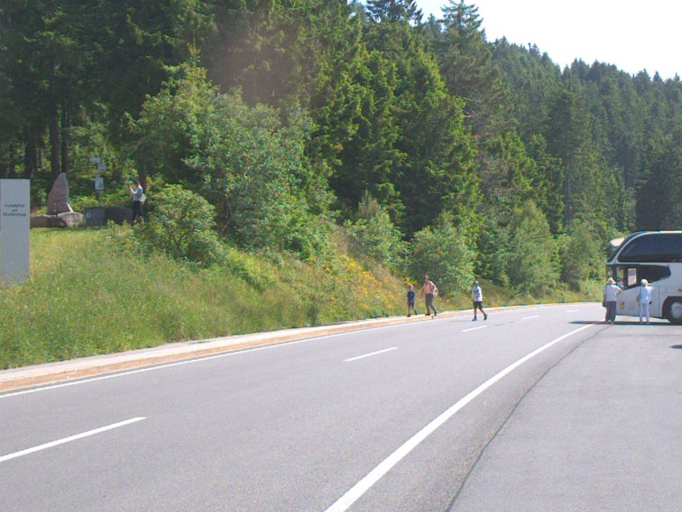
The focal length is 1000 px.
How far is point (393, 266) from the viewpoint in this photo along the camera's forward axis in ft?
195

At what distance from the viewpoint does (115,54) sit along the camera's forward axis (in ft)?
167

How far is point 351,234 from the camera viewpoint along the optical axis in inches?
2036

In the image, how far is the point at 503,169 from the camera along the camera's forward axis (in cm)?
7734

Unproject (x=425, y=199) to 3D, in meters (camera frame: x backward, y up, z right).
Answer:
(-65.03, 3.53, 5.54)

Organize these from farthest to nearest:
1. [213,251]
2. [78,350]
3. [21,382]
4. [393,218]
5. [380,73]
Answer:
[380,73]
[393,218]
[213,251]
[78,350]
[21,382]

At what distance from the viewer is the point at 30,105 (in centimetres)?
5349

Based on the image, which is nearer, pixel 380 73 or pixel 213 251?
pixel 213 251

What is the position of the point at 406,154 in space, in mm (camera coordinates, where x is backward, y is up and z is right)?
(-63670, 6175, 4146)

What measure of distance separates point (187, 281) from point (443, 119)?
125 ft

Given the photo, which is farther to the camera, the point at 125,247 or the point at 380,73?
the point at 380,73

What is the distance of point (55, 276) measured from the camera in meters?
25.2

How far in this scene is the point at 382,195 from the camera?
63499 mm

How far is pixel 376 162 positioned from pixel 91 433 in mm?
55174

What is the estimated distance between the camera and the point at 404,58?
72809 mm

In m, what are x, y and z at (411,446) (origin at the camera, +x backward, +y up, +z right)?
(-9.09, -1.66, 0.64)

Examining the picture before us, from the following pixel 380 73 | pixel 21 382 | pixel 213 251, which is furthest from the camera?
pixel 380 73

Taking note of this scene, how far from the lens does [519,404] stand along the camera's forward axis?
38.8 feet

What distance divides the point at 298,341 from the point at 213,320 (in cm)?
323

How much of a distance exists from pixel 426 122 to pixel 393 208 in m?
7.49

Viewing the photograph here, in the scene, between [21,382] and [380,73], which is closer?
[21,382]

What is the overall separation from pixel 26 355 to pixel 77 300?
375 centimetres

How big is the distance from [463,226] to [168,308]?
3998 centimetres
